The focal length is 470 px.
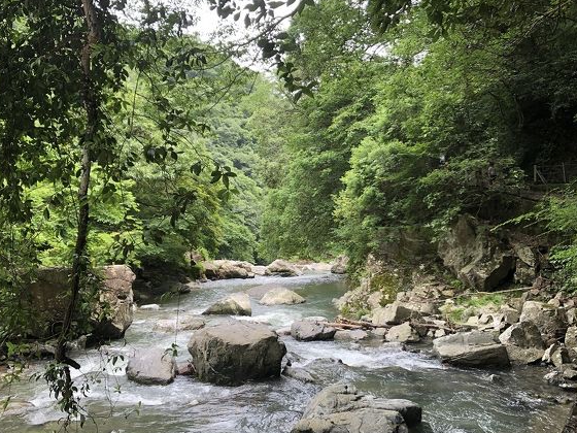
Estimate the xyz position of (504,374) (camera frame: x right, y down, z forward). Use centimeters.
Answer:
(382, 280, 847)

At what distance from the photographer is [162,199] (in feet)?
8.03

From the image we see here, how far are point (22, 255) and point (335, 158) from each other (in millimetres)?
18671

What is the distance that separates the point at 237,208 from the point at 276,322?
70.5 ft

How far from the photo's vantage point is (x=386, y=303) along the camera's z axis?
48.6ft

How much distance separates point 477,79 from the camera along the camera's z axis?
36.8ft

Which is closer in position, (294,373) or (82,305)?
(82,305)

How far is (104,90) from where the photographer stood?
7.65ft

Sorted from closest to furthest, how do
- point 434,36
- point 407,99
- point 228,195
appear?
point 228,195, point 434,36, point 407,99

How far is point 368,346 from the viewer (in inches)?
431

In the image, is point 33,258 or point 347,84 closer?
point 33,258

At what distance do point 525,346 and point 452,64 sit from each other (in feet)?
19.8

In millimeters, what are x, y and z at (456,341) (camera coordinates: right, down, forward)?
(3398, 2529, 9623)

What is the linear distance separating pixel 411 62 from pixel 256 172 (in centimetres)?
2817

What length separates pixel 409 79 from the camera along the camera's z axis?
11.2 meters

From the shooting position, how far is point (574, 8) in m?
6.01

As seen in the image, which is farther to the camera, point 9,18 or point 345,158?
point 345,158

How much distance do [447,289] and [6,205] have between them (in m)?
13.3

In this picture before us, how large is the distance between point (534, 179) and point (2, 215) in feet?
49.9

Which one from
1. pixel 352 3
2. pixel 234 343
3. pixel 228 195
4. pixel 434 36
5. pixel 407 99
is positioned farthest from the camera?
pixel 407 99

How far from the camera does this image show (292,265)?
32.8 meters

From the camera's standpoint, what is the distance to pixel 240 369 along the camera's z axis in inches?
338

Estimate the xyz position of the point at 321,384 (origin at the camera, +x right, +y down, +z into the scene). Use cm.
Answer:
(60, 300, 846)
